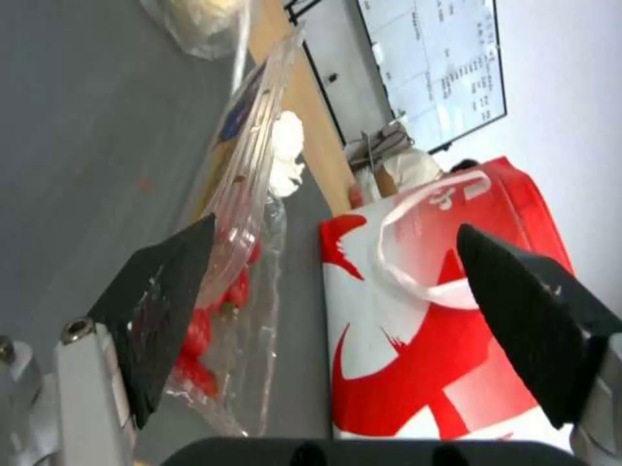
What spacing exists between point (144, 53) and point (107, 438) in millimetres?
259

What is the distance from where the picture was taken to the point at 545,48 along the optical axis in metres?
2.839

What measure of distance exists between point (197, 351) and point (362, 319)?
0.803 feet

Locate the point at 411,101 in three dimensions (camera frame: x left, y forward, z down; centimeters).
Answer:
(-115.2, 352.7, -112.9)

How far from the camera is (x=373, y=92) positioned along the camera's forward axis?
371.8cm

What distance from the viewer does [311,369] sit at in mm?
384

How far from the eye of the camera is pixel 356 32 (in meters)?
3.344

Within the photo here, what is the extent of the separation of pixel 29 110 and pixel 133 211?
65mm

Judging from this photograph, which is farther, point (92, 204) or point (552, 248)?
point (552, 248)

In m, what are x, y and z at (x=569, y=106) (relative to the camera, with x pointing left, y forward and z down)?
(-2.512, 3.011, -0.936)

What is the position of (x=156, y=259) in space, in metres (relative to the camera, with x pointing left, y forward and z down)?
(0.044, 0.091, 0.005)

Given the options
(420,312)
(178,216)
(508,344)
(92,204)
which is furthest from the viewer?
(420,312)

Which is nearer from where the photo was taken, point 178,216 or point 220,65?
point 178,216

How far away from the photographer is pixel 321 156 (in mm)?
661

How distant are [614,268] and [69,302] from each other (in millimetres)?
4768

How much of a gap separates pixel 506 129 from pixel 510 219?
3.494 m

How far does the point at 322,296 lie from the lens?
47.5 centimetres

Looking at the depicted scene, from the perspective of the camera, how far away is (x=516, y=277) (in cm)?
9.2

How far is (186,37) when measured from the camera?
0.283 meters

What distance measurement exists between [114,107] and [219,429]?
184 mm

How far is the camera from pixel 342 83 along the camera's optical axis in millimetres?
3673

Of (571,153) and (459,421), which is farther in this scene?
(571,153)

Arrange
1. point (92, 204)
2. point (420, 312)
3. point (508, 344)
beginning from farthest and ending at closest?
1. point (420, 312)
2. point (92, 204)
3. point (508, 344)
